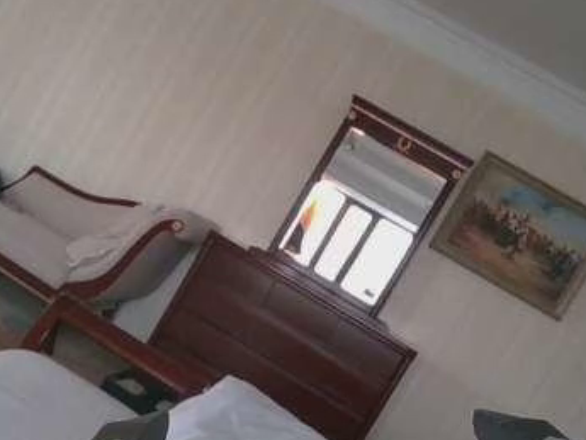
From the lens, the spot at 578,80 is about 3.5 metres away.
The spot at 72,150 is at a depth of 3.9 metres.
Between the spot at 85,26 and the spot at 152,247, the one that lies farther from the camera is the spot at 85,26.
The image puts the spot at 308,26 at a depth of 3.8 metres.
As far as I can tell, the spot at 539,406 is 3.5 metres from the camera.
Relative to the camera, the spot at 360,197 sits at a depth of 3.7 metres.
distance from the spot at 152,247 to the spot at 72,150 is roughly 1.1 metres
